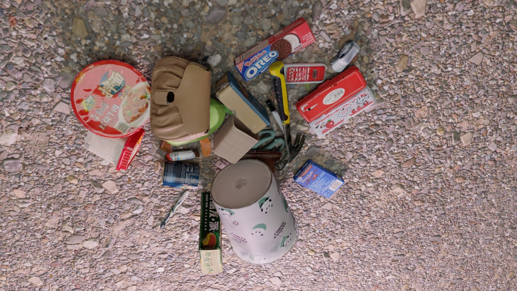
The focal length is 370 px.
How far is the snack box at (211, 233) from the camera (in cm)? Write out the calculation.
Endpoints: (208, 191), (211, 274)
True span ~ 25.5 cm
Span in the image = sqrt((211 - 208)**2 + (274 - 191)**2) = 83 px
Depth = focal length * true span / span in the image = 370 * 25.5 / 83 = 113.7 cm
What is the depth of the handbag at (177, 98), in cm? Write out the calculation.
Endpoints: (180, 57), (180, 141)
True span ~ 20.3 cm
Span in the image = 141 - 57 = 84 px
Depth = focal length * true span / span in the image = 370 * 20.3 / 84 = 89.4 cm
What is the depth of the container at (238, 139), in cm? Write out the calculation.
Endpoints: (244, 125), (218, 156)
True span ~ 11.5 cm
Span in the image = sqrt((244 - 218)**2 + (156 - 125)**2) = 40 px
Depth = focal length * true span / span in the image = 370 * 11.5 / 40 = 106.4 cm
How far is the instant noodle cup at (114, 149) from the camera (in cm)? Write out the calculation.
Endpoints: (84, 146), (141, 142)
True span ~ 15.3 cm
Span in the image = sqrt((141 - 84)**2 + (146 - 142)**2) = 57 px
Depth = focal length * true span / span in the image = 370 * 15.3 / 57 = 99.3 cm
